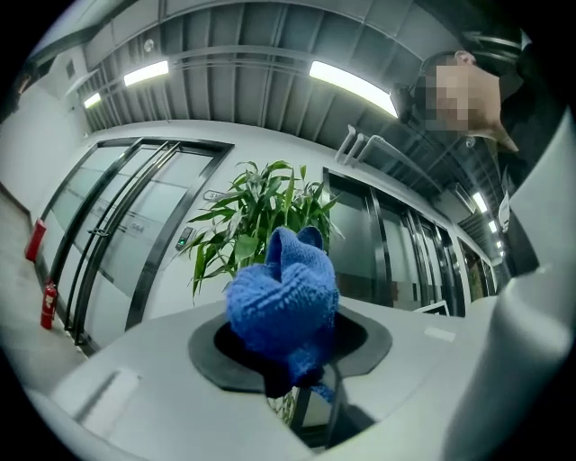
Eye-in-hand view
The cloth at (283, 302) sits 6.2 cm from the camera.
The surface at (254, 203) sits 45.6 cm from the camera.
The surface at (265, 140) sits 167.1 cm from the camera.
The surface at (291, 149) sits 167.5 cm from the camera.
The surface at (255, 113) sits 169.9 cm from the camera.
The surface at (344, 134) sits 175.0 cm from the camera.
